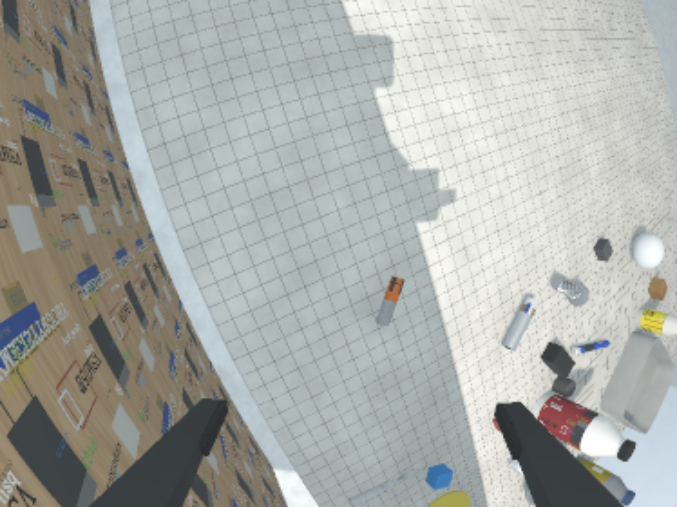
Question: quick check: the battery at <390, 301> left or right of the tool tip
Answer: Easy: right.

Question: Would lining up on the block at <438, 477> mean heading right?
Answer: yes

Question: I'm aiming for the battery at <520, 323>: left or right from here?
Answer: Hmm, right.

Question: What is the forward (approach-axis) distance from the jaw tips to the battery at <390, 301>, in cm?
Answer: Still 23.4 cm.

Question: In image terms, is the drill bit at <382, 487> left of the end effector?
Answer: no

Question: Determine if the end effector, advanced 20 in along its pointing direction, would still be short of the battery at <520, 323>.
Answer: no

